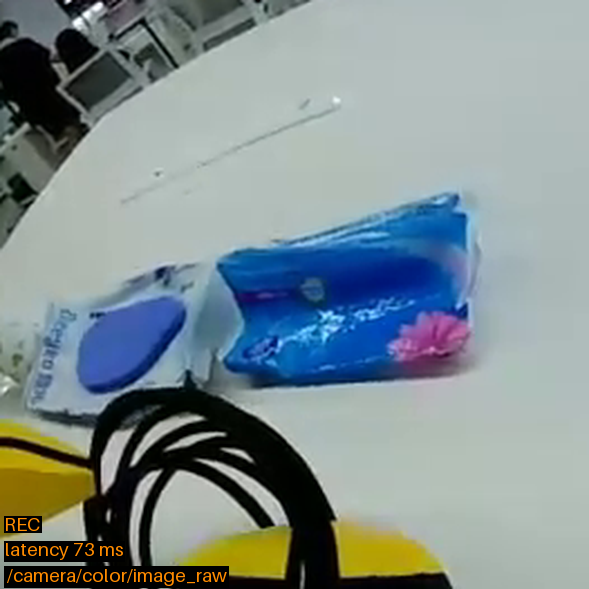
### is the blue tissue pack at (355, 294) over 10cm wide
no

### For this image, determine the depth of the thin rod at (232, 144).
47.9cm

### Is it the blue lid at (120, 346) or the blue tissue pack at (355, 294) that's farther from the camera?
the blue lid

